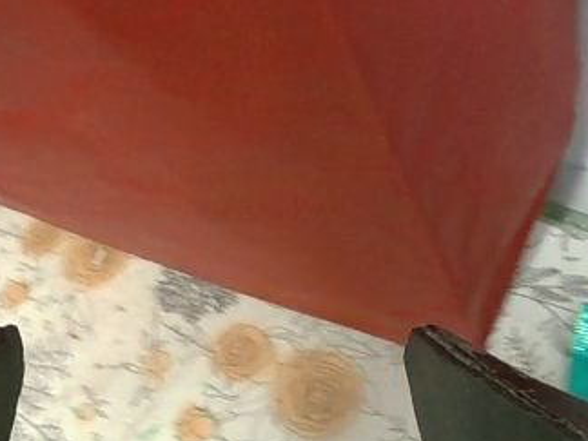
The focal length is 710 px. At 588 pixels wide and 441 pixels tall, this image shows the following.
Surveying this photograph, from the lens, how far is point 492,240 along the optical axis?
0.831ft

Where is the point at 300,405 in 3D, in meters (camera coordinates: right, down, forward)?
(0.002, 0.080, 0.304)

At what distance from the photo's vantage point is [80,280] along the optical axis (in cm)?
37.1

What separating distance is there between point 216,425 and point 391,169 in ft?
0.598

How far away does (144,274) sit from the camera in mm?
362

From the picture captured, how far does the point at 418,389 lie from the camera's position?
0.145m

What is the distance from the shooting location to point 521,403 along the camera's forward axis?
0.328 ft

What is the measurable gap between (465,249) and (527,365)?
0.086m

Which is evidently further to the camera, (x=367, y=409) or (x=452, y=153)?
(x=367, y=409)

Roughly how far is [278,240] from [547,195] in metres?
0.140

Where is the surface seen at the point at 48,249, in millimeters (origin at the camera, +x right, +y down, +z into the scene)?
(-139, 16, 388)

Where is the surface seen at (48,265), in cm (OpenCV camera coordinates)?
(-13.6, 2.5, 38.2)

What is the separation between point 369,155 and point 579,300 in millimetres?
171

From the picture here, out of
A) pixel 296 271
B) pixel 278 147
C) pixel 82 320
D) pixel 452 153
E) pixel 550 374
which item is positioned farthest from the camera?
pixel 82 320

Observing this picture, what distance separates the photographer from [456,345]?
13.1 cm

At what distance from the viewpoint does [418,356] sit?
14.6 cm

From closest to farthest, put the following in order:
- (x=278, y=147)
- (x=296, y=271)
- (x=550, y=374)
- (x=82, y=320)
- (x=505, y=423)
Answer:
1. (x=505, y=423)
2. (x=278, y=147)
3. (x=296, y=271)
4. (x=550, y=374)
5. (x=82, y=320)

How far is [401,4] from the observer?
0.146m

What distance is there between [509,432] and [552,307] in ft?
0.695

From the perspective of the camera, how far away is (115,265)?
0.369m

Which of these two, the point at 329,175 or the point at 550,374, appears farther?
the point at 550,374

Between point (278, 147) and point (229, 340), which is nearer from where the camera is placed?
point (278, 147)

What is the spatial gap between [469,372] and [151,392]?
237 millimetres
